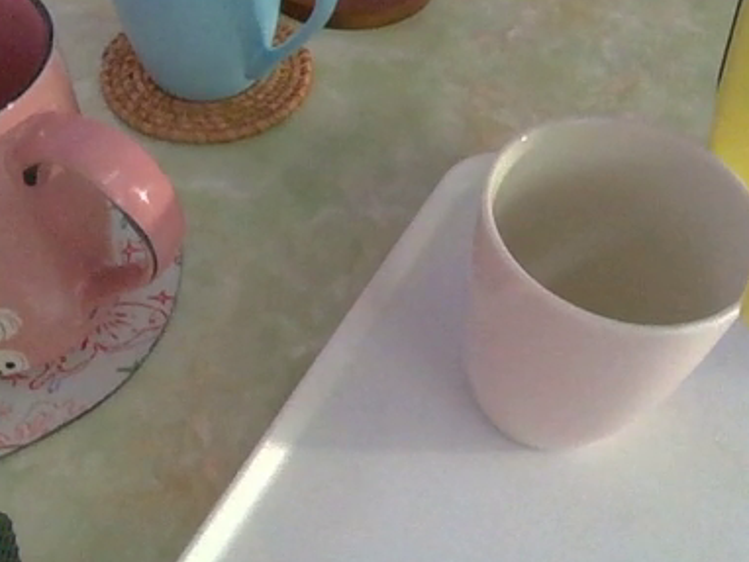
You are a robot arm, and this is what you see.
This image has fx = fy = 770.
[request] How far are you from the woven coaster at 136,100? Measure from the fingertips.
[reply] ~32.7 cm
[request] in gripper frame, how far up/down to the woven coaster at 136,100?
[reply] down by 4.0 cm
